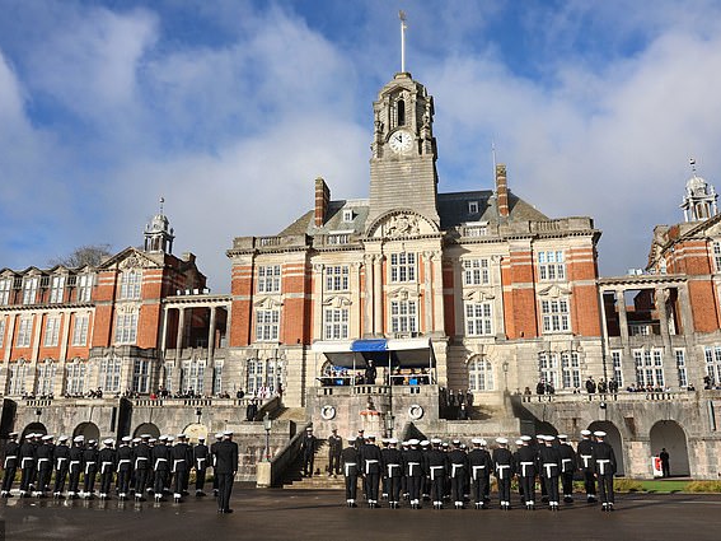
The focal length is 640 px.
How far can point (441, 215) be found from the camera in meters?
54.6

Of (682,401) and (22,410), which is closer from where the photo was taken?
(682,401)

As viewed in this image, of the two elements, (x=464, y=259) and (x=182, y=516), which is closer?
(x=182, y=516)

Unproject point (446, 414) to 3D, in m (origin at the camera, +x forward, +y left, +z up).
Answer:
(38.11, -5.13, -8.52)

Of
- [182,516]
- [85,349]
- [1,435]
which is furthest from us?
[85,349]

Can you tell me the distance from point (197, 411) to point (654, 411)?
29.6 metres

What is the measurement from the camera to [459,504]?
63.8 feet

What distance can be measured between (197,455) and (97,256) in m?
58.8

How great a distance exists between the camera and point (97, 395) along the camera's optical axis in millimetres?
46488

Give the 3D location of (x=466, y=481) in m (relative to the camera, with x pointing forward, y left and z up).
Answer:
(20.44, -3.36, -6.71)

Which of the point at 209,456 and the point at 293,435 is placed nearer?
the point at 209,456

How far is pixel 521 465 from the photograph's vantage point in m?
19.6

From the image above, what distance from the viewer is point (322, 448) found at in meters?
33.2

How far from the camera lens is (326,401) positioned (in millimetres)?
35735

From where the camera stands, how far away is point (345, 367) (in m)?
44.5

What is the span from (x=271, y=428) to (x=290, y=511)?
17.3m

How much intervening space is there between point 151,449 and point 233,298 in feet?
102

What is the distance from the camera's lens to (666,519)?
1662 centimetres

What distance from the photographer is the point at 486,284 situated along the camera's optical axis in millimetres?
49056

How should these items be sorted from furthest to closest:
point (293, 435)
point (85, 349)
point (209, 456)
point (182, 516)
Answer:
point (85, 349)
point (293, 435)
point (209, 456)
point (182, 516)

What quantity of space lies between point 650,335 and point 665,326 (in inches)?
49.8

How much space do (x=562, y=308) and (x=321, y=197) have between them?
72.1ft

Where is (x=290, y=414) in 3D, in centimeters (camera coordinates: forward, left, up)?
(4215, 460, -944)
